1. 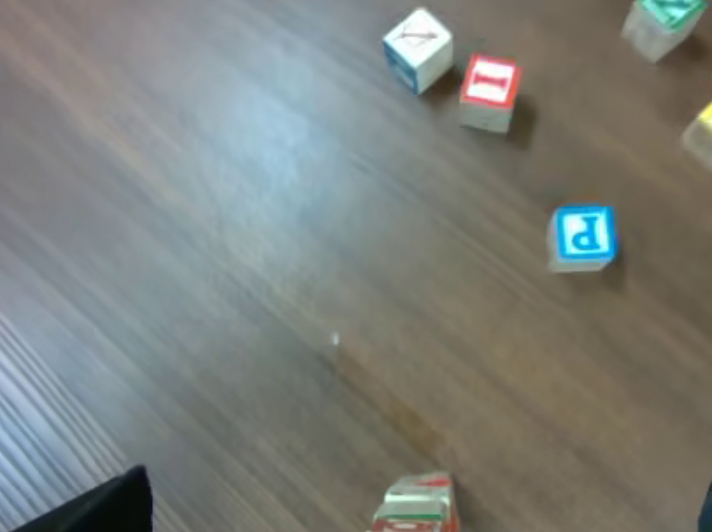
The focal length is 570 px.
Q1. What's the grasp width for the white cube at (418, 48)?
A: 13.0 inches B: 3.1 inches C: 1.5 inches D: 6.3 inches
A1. C

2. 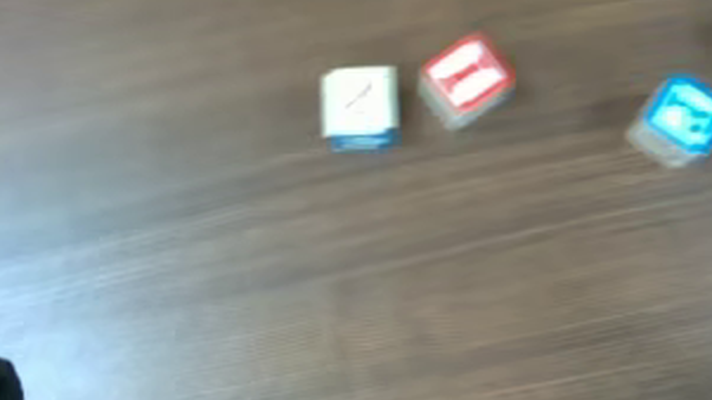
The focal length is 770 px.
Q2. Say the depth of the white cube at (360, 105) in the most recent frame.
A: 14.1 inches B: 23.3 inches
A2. A

